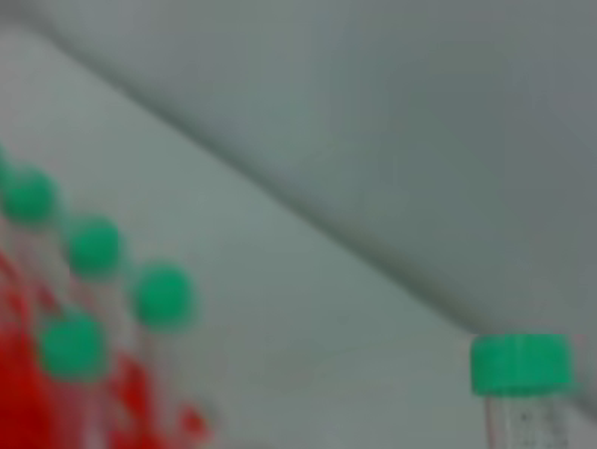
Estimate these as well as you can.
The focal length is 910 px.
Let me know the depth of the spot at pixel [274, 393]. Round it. around 19 inches
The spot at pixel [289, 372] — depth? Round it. around 20 inches
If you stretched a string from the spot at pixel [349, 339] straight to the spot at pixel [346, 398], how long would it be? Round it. around 2 inches
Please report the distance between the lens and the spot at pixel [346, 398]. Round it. around 19 inches
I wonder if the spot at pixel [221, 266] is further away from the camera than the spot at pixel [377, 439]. yep
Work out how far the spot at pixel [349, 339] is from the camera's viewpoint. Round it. around 21 inches
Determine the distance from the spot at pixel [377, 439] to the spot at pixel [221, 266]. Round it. around 6 inches
